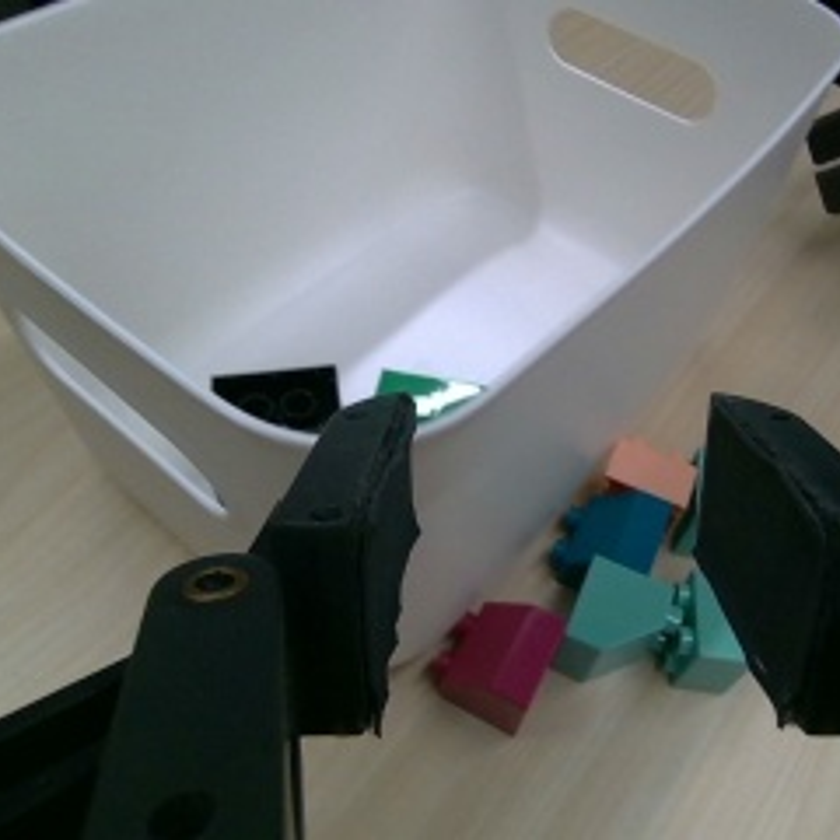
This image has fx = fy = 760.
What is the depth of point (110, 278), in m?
0.27
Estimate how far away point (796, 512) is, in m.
0.08
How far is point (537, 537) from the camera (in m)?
0.29
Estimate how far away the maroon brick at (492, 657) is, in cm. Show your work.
Real size: about 4.1 cm
Edge pixels: (465, 713), (520, 603)
Size in pixels = sqrt((520 - 465)^2 + (713 - 603)^2) = 123 px
Depth = focal length * real size / size in pixels = 760 * 4.1 / 123 = 25.3 cm
